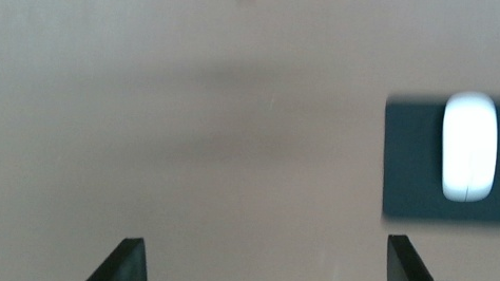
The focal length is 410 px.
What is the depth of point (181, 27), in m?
0.495
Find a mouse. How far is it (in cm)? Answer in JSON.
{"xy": [468, 145], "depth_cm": 45.9}
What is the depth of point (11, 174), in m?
0.565
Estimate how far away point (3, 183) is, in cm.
56.9
